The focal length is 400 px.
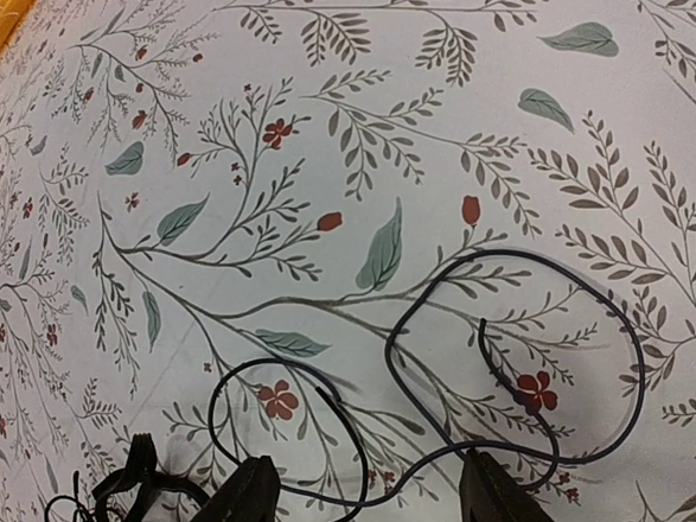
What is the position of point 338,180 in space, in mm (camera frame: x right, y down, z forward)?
(-4, -30, 148)

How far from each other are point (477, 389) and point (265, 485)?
71 millimetres

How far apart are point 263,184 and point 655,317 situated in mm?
152

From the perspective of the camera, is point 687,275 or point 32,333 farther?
point 32,333

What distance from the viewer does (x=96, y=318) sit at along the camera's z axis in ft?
0.60

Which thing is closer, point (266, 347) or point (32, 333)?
point (266, 347)

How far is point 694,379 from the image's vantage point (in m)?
0.10

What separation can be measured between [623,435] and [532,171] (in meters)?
0.09

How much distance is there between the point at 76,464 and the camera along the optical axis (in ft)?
0.58

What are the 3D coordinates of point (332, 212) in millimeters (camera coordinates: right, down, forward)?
(-6, -17, 146)

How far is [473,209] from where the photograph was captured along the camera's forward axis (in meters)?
0.13

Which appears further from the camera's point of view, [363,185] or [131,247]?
[131,247]

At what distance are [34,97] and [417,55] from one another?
33.3 centimetres

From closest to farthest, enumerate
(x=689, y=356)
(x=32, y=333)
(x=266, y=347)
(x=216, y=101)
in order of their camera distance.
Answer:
(x=689, y=356) → (x=266, y=347) → (x=216, y=101) → (x=32, y=333)

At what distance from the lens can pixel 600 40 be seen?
121 mm

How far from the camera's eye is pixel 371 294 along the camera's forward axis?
13.7 cm

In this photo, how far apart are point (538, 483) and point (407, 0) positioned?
0.20 meters

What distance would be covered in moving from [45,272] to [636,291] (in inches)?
11.91

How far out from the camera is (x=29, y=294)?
0.702 feet

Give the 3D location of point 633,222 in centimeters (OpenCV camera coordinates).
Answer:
(9.4, -1.3, 11.0)

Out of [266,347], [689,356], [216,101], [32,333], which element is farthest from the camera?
[32,333]

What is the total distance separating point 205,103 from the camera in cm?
17.9

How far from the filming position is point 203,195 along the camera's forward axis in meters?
0.17
